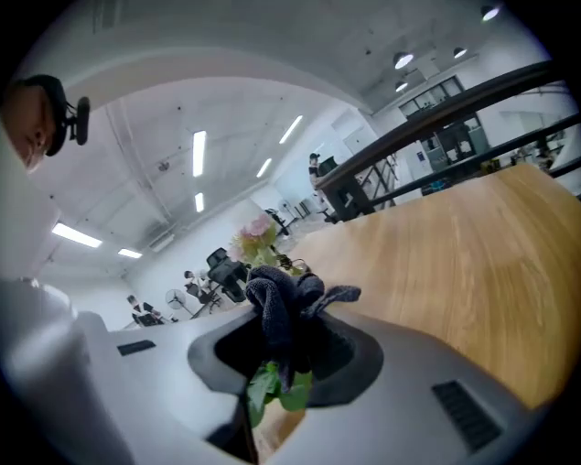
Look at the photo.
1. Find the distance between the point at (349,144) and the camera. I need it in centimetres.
Looks like 378.9 centimetres.
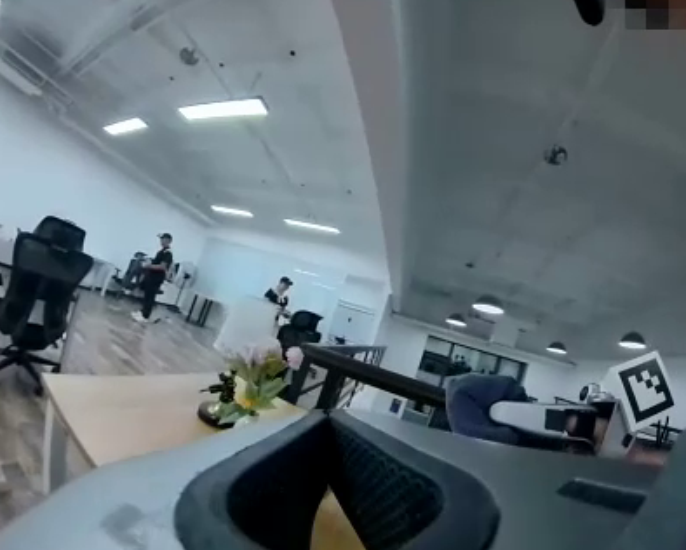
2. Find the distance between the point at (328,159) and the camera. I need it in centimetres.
Looks like 384.4 centimetres.
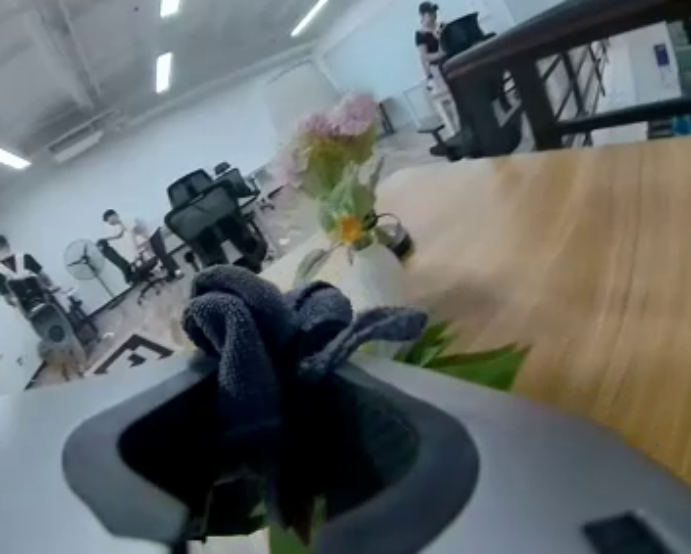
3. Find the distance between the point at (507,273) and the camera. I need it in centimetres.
Looks like 39.7 centimetres.
